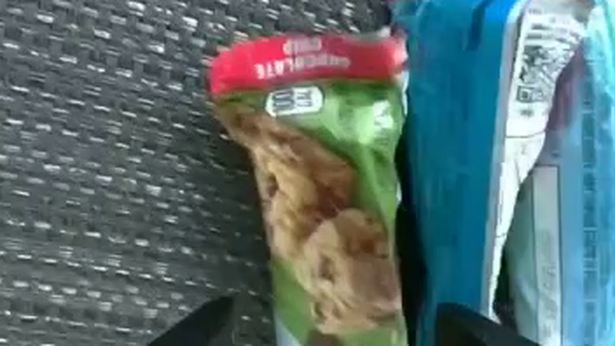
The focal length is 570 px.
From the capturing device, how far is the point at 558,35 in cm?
10.1

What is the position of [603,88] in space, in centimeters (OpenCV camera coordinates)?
(5.6, -1.6, 10.9)

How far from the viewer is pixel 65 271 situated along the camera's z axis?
0.128 meters

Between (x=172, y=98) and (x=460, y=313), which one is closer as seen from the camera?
(x=460, y=313)

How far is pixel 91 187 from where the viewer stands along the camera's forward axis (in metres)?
0.124

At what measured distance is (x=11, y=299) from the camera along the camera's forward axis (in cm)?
12.6

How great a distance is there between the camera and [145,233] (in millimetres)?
130

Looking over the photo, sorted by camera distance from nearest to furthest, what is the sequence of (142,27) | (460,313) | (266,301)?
1. (460,313)
2. (142,27)
3. (266,301)

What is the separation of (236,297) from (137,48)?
6.3 centimetres

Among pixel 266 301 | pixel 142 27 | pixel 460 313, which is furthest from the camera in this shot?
pixel 266 301

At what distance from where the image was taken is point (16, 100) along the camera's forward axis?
0.114 m

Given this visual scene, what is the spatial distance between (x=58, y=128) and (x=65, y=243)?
0.087ft

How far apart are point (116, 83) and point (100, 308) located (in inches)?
2.13

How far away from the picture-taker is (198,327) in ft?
0.285

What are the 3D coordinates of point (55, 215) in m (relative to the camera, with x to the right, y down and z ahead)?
(-0.056, 0.009, 0.123)

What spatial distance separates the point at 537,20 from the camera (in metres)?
0.100

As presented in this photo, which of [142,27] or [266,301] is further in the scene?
[266,301]

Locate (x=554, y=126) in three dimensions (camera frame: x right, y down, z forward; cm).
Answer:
(4.8, -0.9, 11.2)

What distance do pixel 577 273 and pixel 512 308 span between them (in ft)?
0.050

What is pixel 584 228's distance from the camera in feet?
0.379
